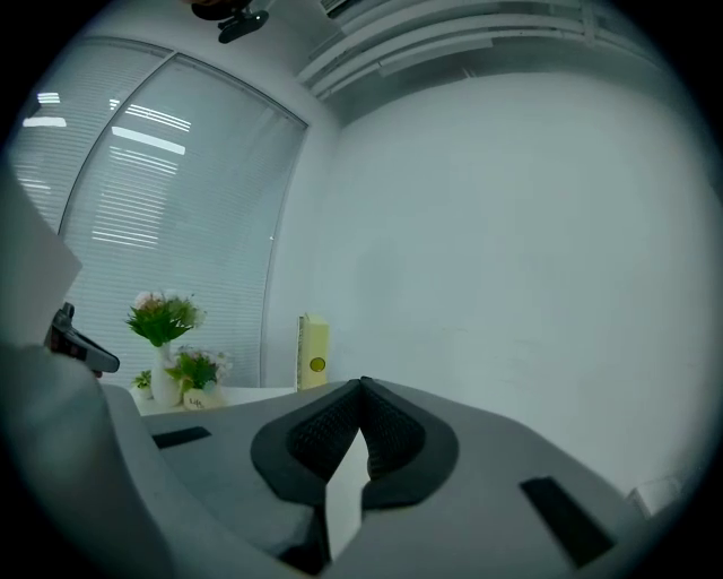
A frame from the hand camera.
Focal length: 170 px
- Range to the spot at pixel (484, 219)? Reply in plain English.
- From the viewpoint of this photo, the spot at pixel (484, 219) is 54.7 cm away.
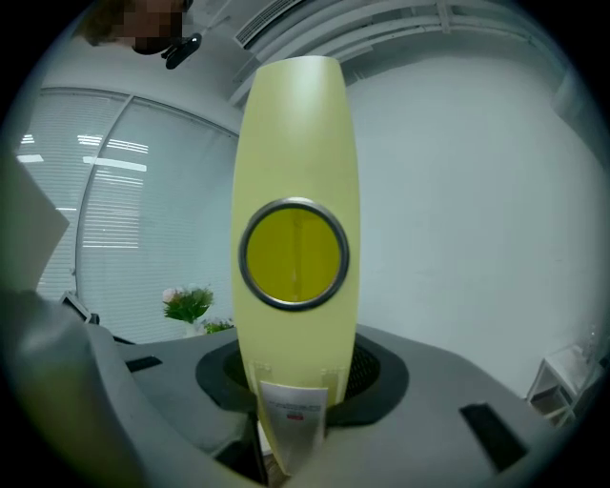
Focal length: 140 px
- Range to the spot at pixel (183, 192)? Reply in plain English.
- From the viewpoint of this photo, the spot at pixel (183, 192) is 82.5 cm away.
